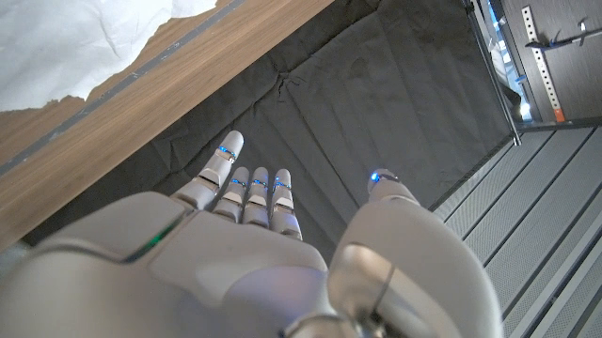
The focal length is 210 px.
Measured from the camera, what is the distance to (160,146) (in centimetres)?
57.8

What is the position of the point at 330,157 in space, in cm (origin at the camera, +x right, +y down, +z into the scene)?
(12.3, -5.7, 76.1)

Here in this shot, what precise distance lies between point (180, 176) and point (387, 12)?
32.86 inches

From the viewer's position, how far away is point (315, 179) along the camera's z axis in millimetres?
756

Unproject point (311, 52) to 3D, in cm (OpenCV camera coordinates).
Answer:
(4.8, -36.3, 66.9)

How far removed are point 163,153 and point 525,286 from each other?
1.746 meters

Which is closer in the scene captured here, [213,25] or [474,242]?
[213,25]

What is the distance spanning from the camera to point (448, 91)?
0.831 meters

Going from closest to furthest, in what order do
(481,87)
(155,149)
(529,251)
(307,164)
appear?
1. (155,149)
2. (307,164)
3. (481,87)
4. (529,251)

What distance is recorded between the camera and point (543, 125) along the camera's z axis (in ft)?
5.652

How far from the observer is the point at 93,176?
434 mm

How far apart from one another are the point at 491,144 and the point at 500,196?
905 millimetres

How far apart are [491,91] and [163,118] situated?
3.973 ft

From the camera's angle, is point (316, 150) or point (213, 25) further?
point (316, 150)

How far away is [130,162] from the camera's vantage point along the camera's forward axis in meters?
0.560

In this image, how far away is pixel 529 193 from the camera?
1.435 meters

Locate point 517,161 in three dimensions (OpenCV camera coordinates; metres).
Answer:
(1.776, -0.097, 1.676)

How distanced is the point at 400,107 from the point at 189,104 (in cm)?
72.7

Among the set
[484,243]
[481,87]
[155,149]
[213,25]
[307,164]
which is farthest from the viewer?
[484,243]

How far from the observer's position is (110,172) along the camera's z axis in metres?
0.546

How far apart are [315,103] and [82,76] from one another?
0.588 meters

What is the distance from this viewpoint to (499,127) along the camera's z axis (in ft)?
3.038
